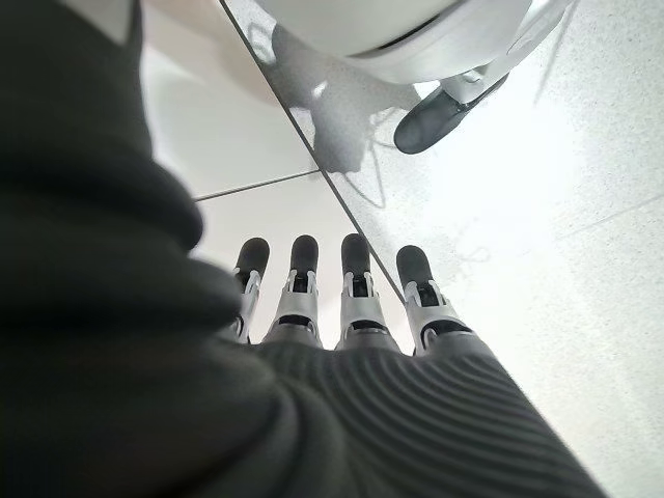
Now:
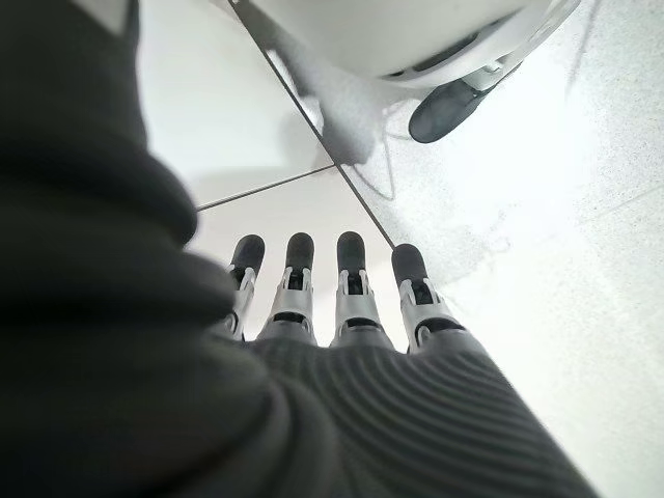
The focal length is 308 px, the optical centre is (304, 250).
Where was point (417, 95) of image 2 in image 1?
[404, 106]
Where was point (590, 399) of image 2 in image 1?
[561, 413]
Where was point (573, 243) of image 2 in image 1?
[548, 258]
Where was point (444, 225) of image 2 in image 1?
[426, 236]
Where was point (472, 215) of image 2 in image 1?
[453, 227]
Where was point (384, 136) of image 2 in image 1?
[370, 145]
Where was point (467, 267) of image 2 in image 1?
[446, 278]
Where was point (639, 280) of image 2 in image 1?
[610, 297]
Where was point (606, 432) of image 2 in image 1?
[576, 445]
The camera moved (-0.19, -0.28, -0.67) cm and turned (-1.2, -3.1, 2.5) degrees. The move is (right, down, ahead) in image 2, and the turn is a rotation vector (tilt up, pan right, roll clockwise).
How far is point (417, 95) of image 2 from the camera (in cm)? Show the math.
Match in image 1: (404, 106)
Lens distortion: small
With the camera's turn undone = (404, 106) rotated by (1.2, 3.1, -2.5) degrees = (417, 90)
Shift in y = 90 - 95 = -5 px, too small to triangulate
Estimated depth ≈ 48.4 cm
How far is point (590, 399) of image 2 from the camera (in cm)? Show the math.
Match in image 1: (561, 413)
Lens distortion: small
With the camera's turn undone = (561, 413) rotated by (1.2, 3.1, -2.5) degrees = (595, 400)
Shift in x = 595 - 590 = 5 px, too small to triangulate
Estimated depth ≈ 49.8 cm
